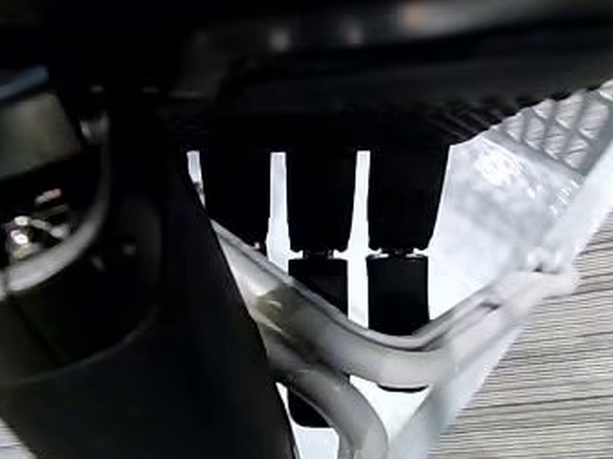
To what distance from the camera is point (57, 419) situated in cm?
5.7

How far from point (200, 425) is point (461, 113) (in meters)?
0.051

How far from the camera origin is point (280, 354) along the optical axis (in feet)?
0.318

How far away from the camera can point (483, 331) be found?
0.394 feet

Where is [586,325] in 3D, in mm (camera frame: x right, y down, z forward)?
(299, 105, 593)

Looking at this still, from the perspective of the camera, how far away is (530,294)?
0.487 ft

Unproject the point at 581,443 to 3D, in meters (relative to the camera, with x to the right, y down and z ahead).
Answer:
(0.280, 0.218, 0.544)

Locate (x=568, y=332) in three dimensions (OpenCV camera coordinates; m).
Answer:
(0.281, 0.113, 0.592)

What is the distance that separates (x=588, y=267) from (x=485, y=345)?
569mm

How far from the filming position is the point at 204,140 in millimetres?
73

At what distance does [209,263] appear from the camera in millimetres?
63

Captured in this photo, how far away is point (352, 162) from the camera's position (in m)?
0.108

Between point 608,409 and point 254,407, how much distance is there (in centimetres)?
59.8

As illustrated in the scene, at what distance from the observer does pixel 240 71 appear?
5.5 cm

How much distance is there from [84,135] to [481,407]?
1.961ft

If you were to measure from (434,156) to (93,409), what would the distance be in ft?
0.251

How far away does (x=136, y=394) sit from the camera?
5.8 centimetres

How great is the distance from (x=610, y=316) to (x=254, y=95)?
63.5 cm
